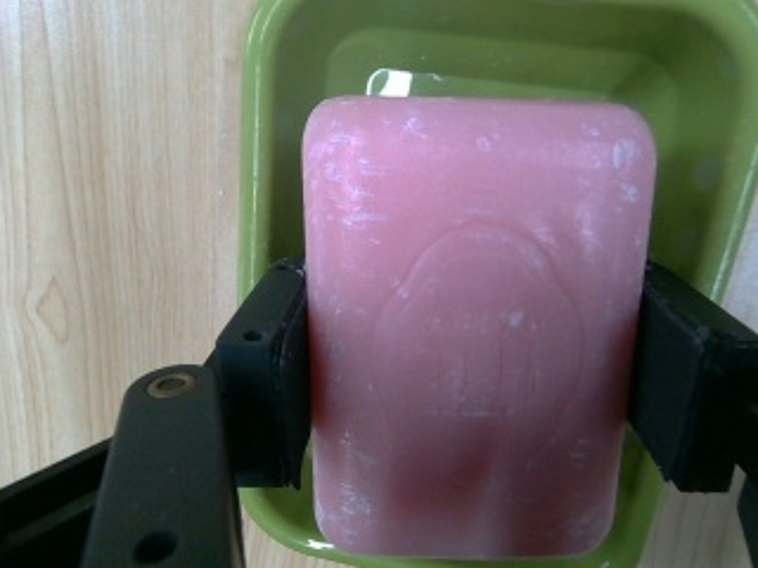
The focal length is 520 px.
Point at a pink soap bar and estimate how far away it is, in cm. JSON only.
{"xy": [477, 197], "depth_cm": 6.8}
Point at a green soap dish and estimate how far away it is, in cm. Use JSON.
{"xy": [676, 57], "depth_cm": 9.3}
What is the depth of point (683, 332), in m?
0.070
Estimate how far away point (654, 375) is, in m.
0.076
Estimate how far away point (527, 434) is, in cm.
7.7
